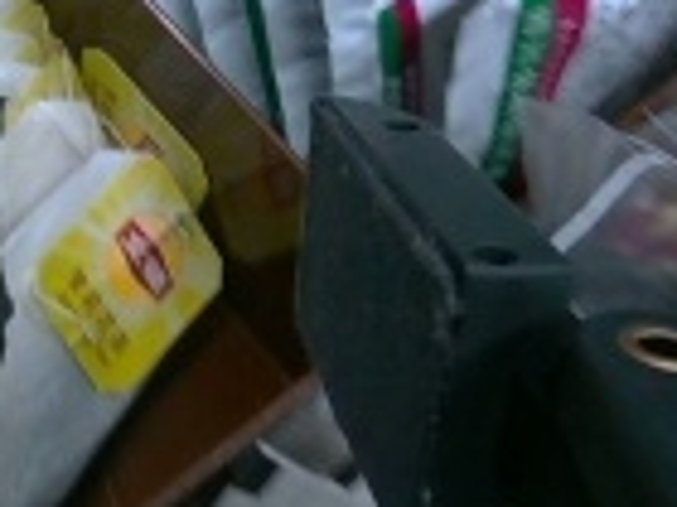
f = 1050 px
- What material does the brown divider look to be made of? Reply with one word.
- Wood
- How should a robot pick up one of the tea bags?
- Pinch it gently, without tearing the paper.
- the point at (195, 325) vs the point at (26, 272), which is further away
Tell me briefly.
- The point at (195, 325).
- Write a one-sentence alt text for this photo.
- A blurry close-up of tea bags with yellow tags beside a brown divider, with a dark gripper in front and white packets behind.
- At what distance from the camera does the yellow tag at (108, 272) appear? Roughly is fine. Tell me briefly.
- Estimated at 0.16 m.
